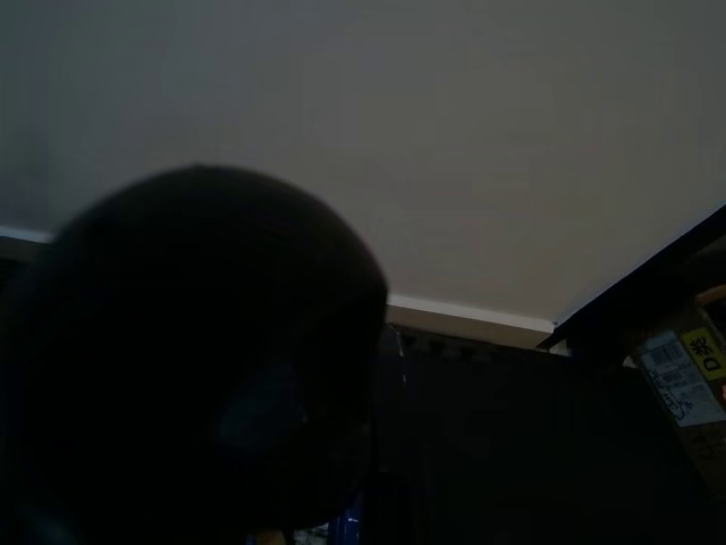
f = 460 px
Say how much deeper point (706, 428) sits than point (382, 124). No need to be exact.
=> 10 inches.
Estimate depth: point (420, 81). No need to be exact.
=> 15 inches.
Does point (638, 216) or point (693, 319) sit farther from the camera?
=> Point (693, 319).
Estimate the distance between the camera and point (430, 200). No need to be exact.
=> 20 inches.
What's the straight distance from point (693, 319) over to point (382, 124)? No need to be exact.
=> 22 inches.
i need the depth for point (441, 323)
No need to be exact.
=> 29 inches.
What is the Euclidean distance between point (430, 200) and point (706, 428)? No need to be exact.
=> 22 inches.
